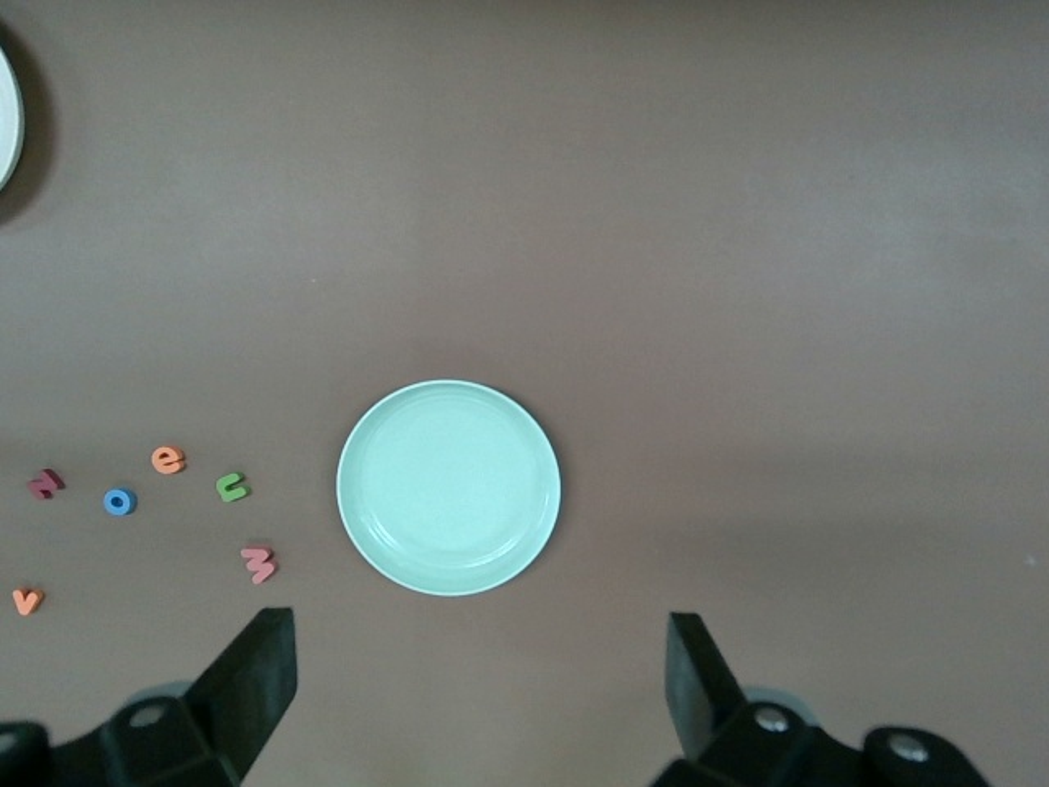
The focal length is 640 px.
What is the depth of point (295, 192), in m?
0.55
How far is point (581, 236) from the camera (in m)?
0.55
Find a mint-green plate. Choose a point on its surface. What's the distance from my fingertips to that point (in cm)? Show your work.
Where the fingertips would meet: pixel (486, 627), depth ≈ 16.4 cm
Mint-green plate: pixel (446, 482), depth ≈ 58.3 cm
Ahead = object depth - fingertip depth = 58.3 - 16.4 = 41.9 cm
Right of the fingertips ≈ -6.4 cm
Down from the fingertips ≈ 2.0 cm
Straight-line distance = sqrt(ahead^2 + right^2 + down^2) = sqrt(41.9^2 + (-6.4)^2 + 2.0^2) = 42.4 cm
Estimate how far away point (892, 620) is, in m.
0.60
